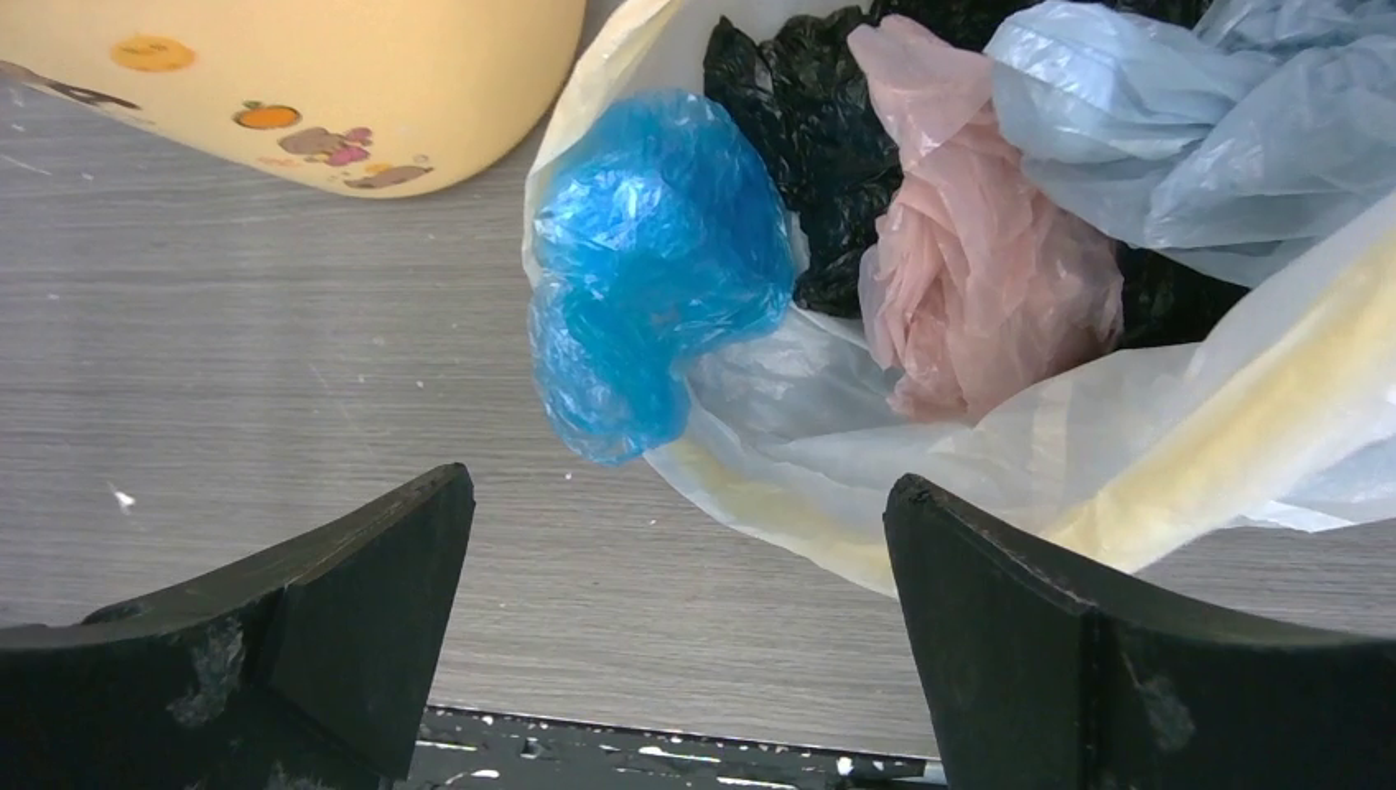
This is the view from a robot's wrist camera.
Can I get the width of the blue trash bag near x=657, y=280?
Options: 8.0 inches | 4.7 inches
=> 4.7 inches
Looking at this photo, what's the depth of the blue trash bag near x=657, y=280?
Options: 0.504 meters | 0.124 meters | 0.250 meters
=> 0.250 meters
